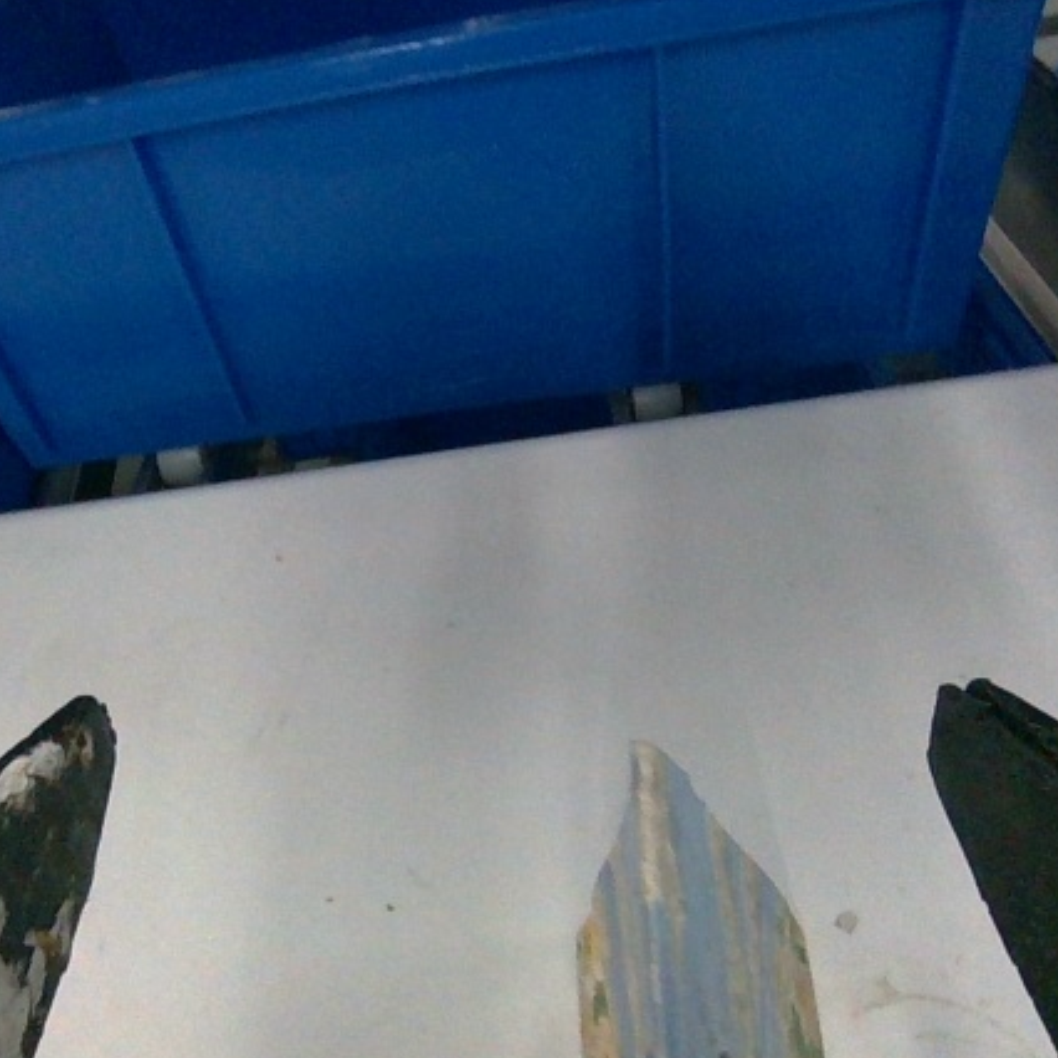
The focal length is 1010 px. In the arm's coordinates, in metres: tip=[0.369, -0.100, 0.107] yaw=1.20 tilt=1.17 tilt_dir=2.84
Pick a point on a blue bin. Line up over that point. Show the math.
Blue bin: at (316, 155)
Going straight down, the gripper lands at: (626, 1030)
Gap right in the image ≈ -0.075 m
Gap up in the image ≈ 0.280 m
Image right, in the arm's axes = (cos(yaw), sin(yaw)) = (cos(1.20), sin(1.20)) = (0.362, 0.932)
Image up, in the arm's axes = (-sin(yaw), cos(yaw)) = (-0.932, 0.362)
Move = gap right × image right + gap up × image up = -0.075 × (0.362, 0.932) + 0.280 × (-0.932, 0.362) = (-0.288, 0.031) m
Goal = tip + move = (0.369, -0.100) + (-0.288, 0.031) = (0.081, -0.069) m
Distance to move = √((-0.288)² + 0.031²) = 0.290 m
Lined up to begin with (within 0.02 m)? 0.290 ≥ 0.02, so no
